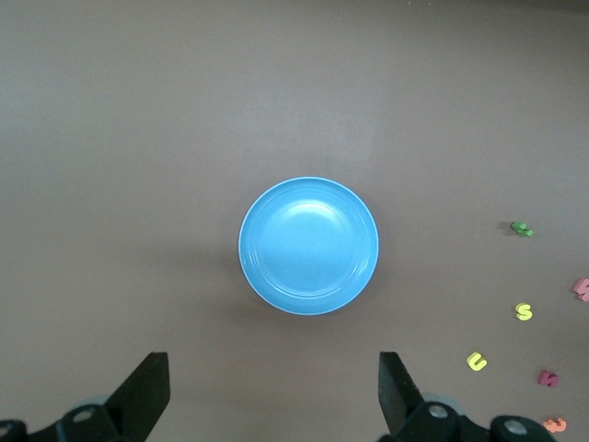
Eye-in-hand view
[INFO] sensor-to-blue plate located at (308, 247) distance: 52 cm
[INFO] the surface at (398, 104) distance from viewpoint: 51 cm
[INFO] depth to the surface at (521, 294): 54 cm
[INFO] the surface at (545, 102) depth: 51 cm
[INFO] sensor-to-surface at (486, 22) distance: 49 cm
